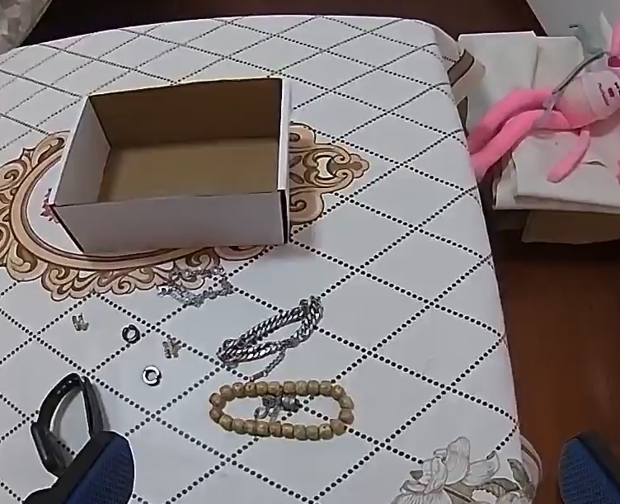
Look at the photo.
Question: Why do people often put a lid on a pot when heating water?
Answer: A lid traps heat so the water boils faster.

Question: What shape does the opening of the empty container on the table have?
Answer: Its opening is roughly rectangular.

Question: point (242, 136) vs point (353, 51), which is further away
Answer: point (353, 51)

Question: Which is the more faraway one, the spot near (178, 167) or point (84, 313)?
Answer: the spot near (178, 167)

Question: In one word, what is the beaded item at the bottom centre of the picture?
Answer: Bracelet

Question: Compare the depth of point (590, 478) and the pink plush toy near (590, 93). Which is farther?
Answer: the pink plush toy near (590, 93)

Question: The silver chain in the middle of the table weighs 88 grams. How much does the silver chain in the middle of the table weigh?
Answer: The silver chain weighs 88 grams.

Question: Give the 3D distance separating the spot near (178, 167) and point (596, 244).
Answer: 835 millimeters

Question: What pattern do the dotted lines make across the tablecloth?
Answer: The dotted lines cross to make a diamond lattice.

